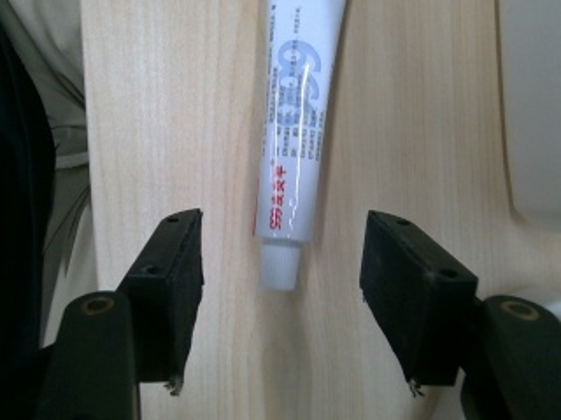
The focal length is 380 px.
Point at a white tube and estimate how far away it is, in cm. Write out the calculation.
Position in the image: (304, 21)
Edge pixels: (263, 138), (324, 146)
Size in pixels = √((324 − 263)² + (146 − 138)²) = 62 px
Real size ≈ 2.2 cm
Depth = focal length × real size ÷ size in pixels = 380 × 2.2 ÷ 62 = 13.5 cm
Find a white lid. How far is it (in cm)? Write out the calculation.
Position in the image: (279, 251)
Edge pixels: (280, 242), (280, 289)
Size in pixels = 289 − 242 = 47 px
Real size ≈ 1.7 cm
Depth = focal length × real size ÷ size in pixels = 380 × 1.7 ÷ 47 = 13.7 cm
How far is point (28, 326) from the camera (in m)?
0.234
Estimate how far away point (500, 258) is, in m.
0.147
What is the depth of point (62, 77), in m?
0.253
